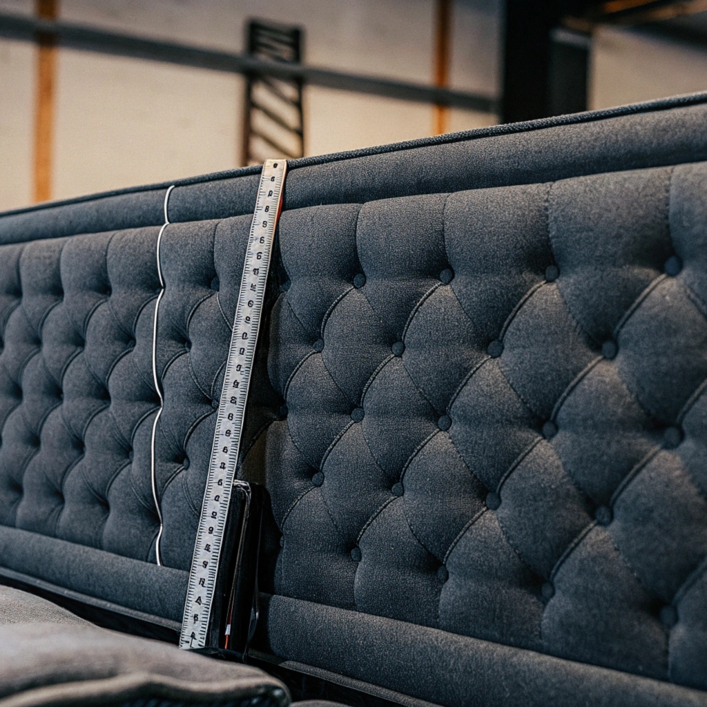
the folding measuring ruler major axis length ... 2.0 feet
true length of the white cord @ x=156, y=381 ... 1.7 feet
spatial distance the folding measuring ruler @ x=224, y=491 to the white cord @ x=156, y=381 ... 0.6 feet
